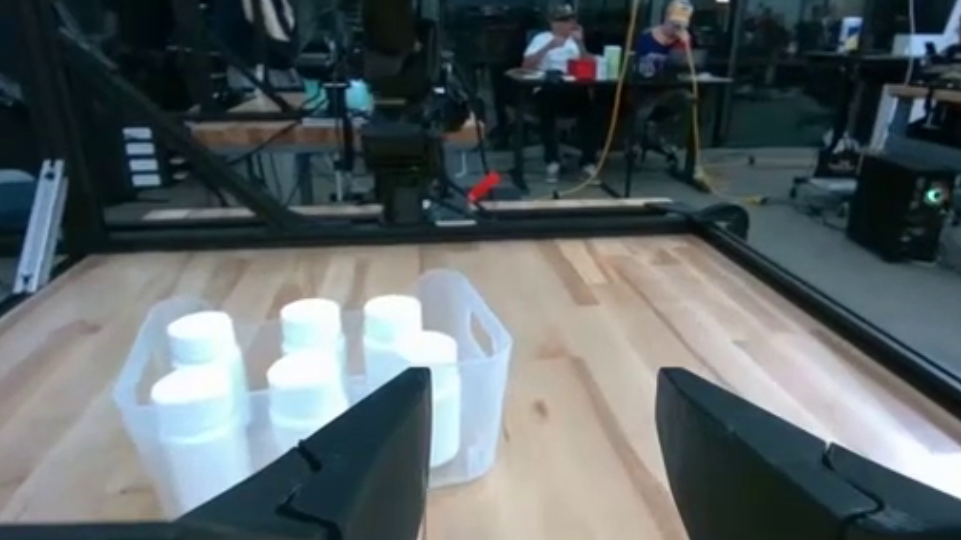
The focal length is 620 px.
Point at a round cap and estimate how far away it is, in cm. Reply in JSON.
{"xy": [204, 329], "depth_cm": 29.4}
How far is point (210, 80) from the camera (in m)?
1.729
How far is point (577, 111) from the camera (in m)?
4.394
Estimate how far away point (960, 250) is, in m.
3.290
